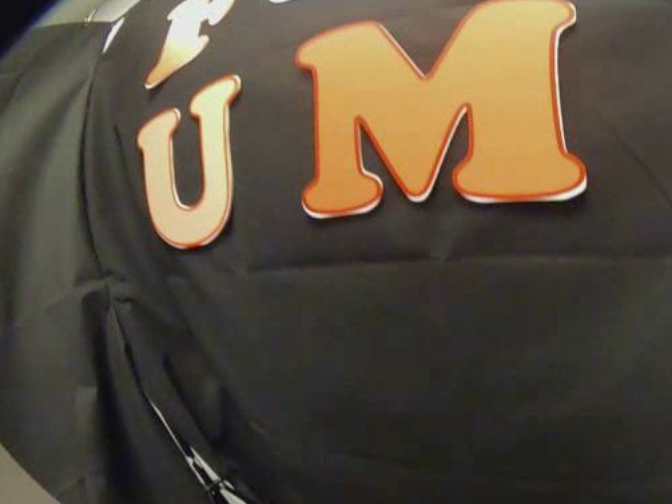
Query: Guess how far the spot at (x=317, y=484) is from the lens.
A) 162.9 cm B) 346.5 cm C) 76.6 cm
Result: C) 76.6 cm
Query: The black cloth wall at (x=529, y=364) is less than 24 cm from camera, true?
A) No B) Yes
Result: A) No
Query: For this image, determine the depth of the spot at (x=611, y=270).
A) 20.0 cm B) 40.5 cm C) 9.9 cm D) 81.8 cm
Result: B) 40.5 cm
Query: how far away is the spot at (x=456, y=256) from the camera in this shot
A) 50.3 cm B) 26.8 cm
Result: A) 50.3 cm
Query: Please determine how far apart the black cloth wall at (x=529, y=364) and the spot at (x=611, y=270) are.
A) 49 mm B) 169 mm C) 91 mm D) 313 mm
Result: B) 169 mm
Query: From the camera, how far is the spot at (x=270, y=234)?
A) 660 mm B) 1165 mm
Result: A) 660 mm
